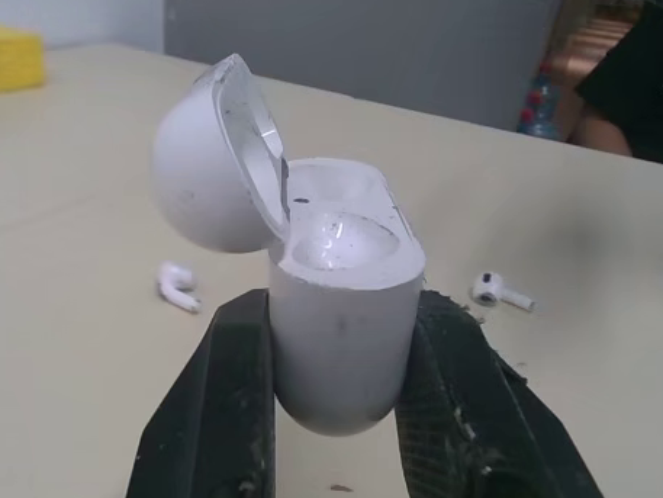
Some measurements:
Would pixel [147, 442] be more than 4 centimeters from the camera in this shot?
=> yes
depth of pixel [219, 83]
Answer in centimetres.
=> roughly 7.4 centimeters
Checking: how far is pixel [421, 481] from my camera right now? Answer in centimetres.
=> roughly 7.3 centimeters
